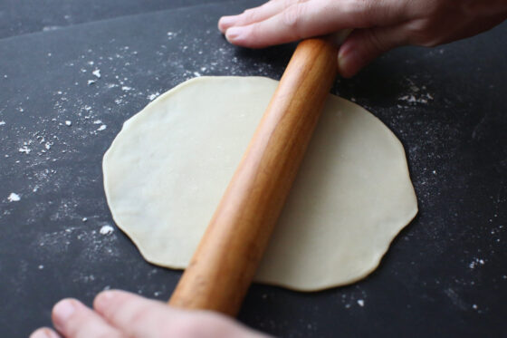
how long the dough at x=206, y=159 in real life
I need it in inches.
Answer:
8.2 inches
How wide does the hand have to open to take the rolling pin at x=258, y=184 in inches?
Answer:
1.3 inches
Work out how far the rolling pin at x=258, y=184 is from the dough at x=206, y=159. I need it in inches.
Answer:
2.7 inches
